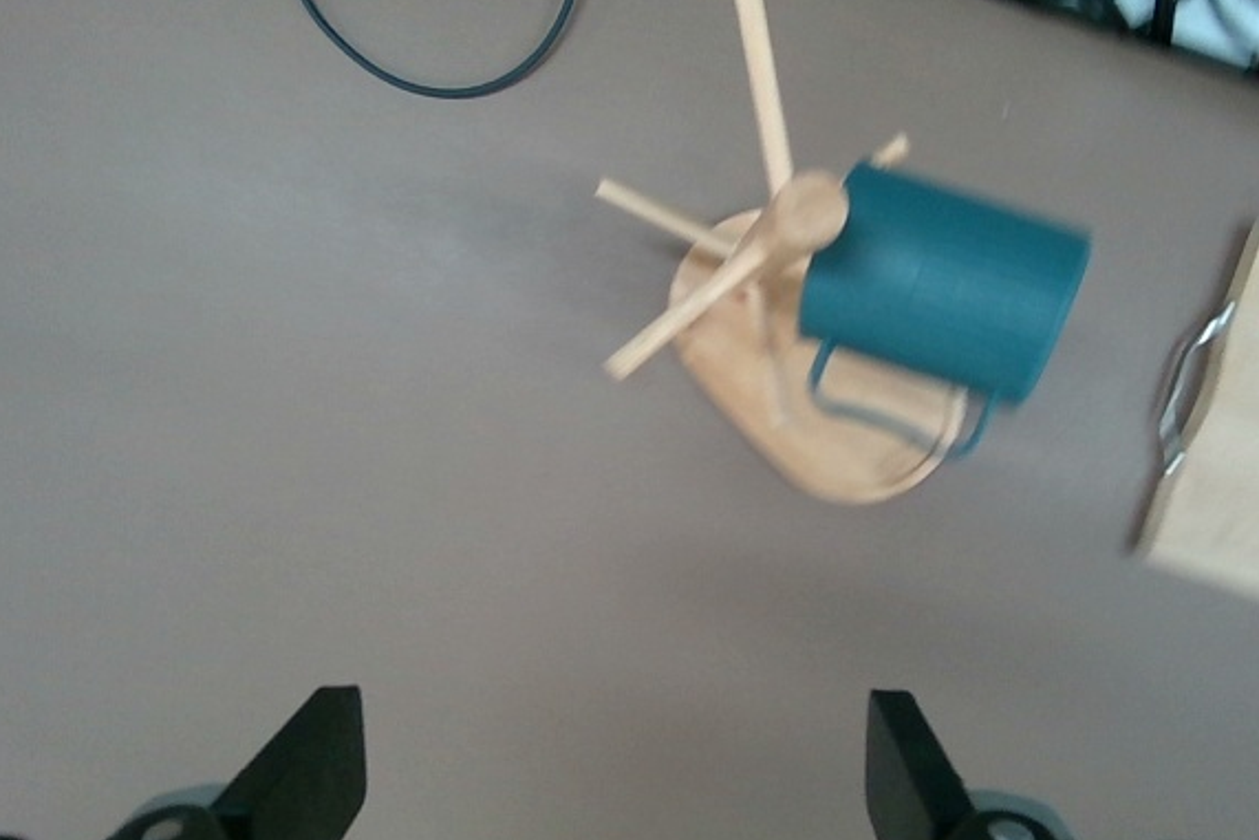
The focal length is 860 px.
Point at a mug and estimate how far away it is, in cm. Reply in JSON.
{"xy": [949, 285], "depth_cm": 32.2}
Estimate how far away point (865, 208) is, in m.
0.331
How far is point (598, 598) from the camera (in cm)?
58.7
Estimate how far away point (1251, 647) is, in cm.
60.2
